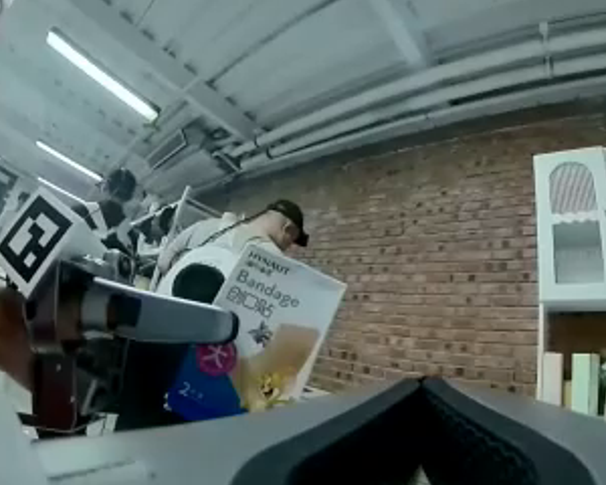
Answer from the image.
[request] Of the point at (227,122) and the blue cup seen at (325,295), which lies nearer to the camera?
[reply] Not visible
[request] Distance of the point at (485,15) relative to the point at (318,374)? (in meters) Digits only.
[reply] 2.42
